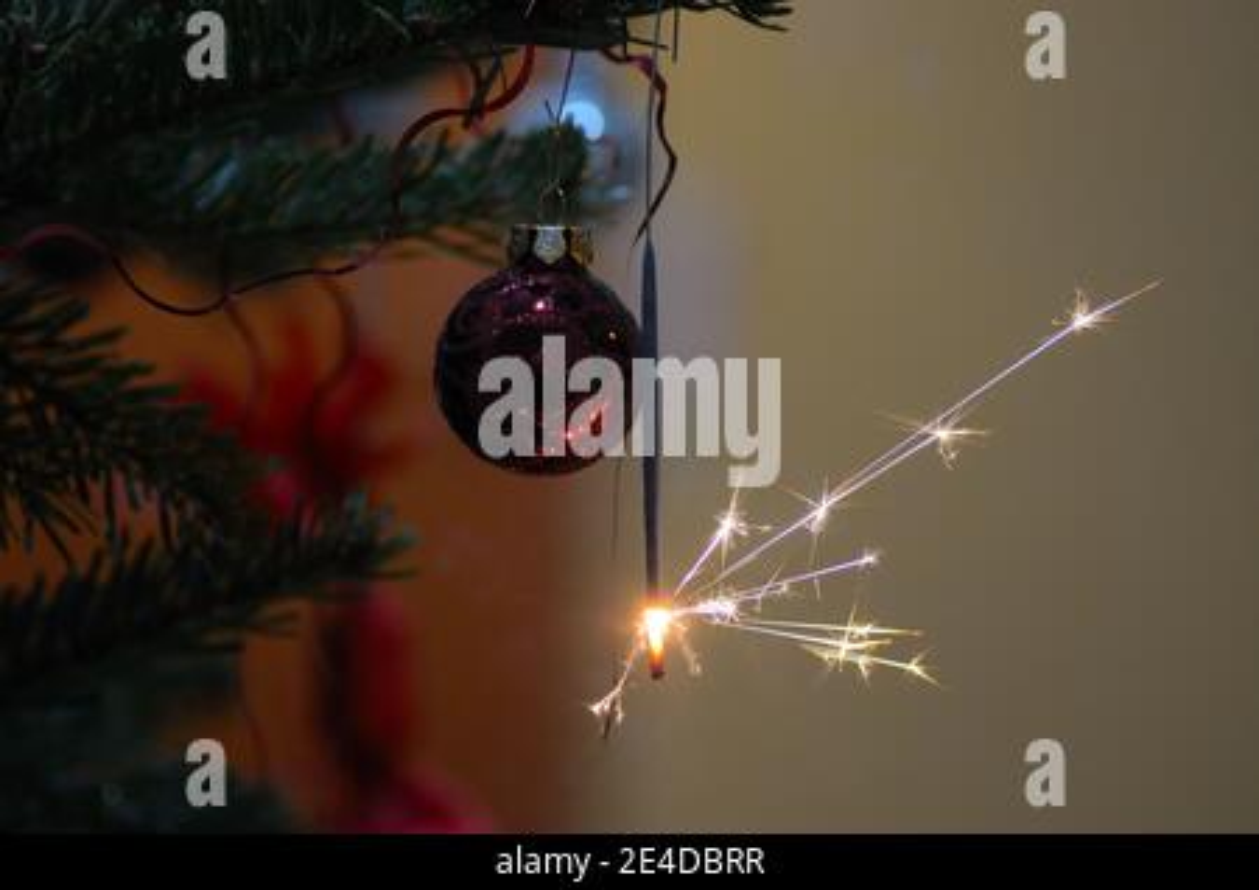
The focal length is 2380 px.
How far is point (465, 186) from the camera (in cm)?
76.7
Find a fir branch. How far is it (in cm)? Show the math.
Position in the image: (314, 191)
Endpoints: (51, 202), (605, 197)
Apparent size = sqrt((605 - 51)^2 + (202 - 197)^2) = 554 px
True size ≈ 17.2 cm
Distance = focal length * true size / apparent size = 2380 * 17.2 / 554 = 73.9 cm
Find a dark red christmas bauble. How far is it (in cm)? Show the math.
Position in the image: (524, 334)
Endpoints: (513, 468), (560, 228)
Apparent size = sqrt((560 - 513)^2 + (468 - 228)^2) = 245 px
True size ≈ 7.0 cm
Distance = focal length * true size / apparent size = 2380 * 7.0 / 245 = 68.0 cm
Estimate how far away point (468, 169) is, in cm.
76.9
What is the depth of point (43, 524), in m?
0.695
